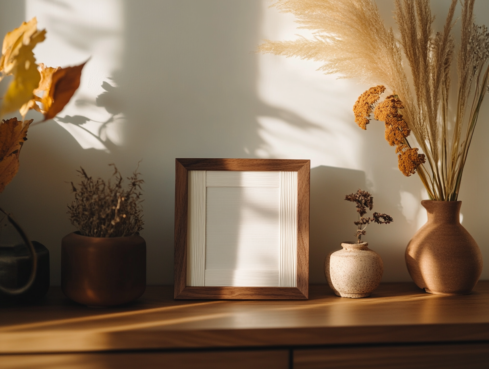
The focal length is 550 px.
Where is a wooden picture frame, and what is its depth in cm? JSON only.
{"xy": [189, 219], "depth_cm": 89.3}
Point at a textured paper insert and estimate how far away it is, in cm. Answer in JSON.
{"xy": [242, 228], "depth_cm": 89.9}
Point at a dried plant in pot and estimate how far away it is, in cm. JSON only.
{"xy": [105, 242], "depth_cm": 80.9}
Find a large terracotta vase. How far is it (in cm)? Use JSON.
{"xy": [443, 252], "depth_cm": 90.3}
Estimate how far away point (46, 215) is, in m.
0.956
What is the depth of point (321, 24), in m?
0.945
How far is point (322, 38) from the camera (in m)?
0.974
